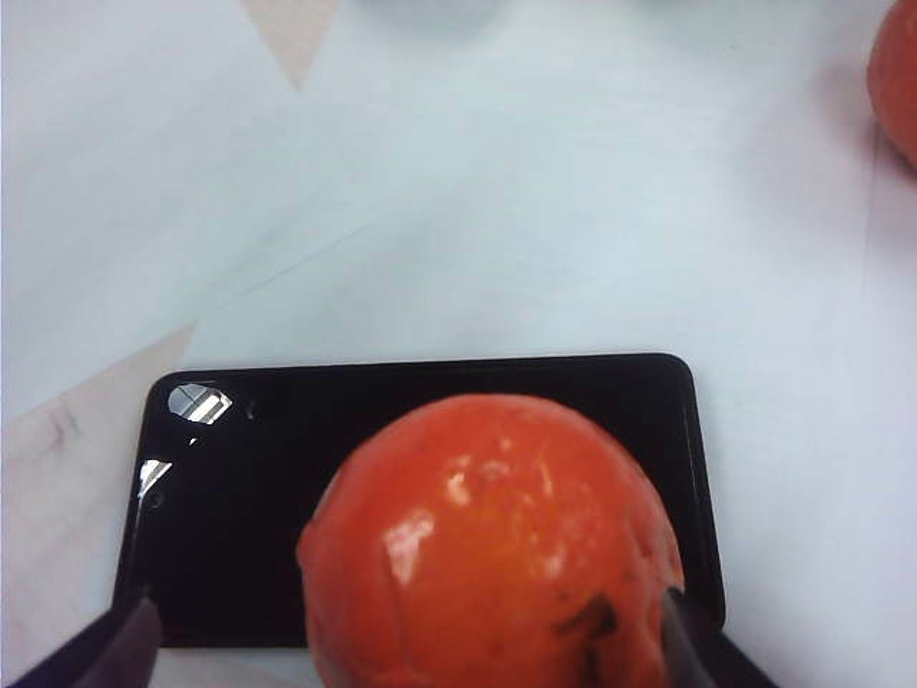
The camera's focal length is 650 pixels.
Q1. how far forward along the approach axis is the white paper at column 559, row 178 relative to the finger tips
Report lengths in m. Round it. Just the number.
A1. 0.17

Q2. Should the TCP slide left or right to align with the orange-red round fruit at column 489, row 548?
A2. right

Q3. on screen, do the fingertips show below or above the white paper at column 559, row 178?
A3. below

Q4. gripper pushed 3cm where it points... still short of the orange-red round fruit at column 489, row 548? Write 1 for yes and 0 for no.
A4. 0

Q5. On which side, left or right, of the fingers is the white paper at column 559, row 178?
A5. right

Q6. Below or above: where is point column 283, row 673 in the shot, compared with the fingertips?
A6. below

